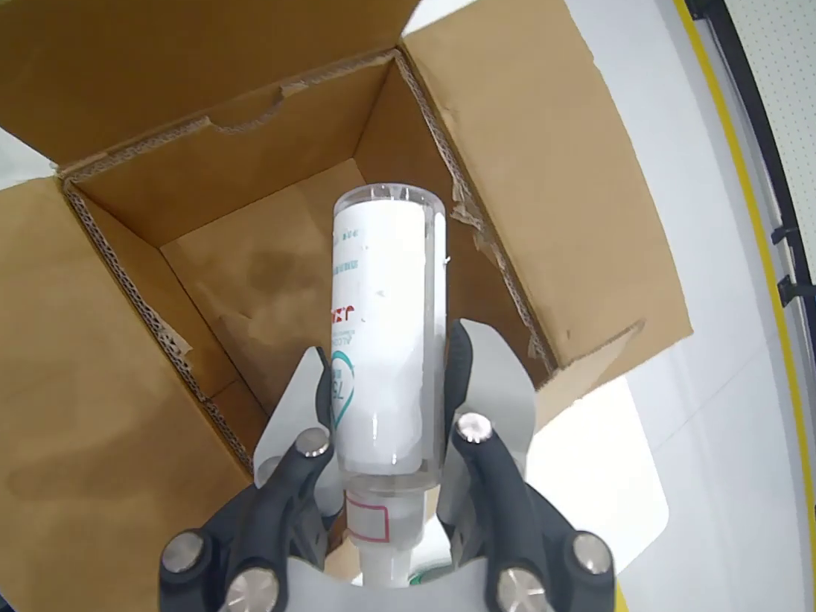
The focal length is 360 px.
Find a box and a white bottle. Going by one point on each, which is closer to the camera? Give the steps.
Box: pixel (132, 308), depth: about 19.1 cm
White bottle: pixel (389, 259), depth: about 10.3 cm
Depths: 10.3 < 19.1
Answer: white bottle
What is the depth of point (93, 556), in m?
0.176
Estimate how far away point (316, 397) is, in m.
0.102
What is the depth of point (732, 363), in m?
1.603
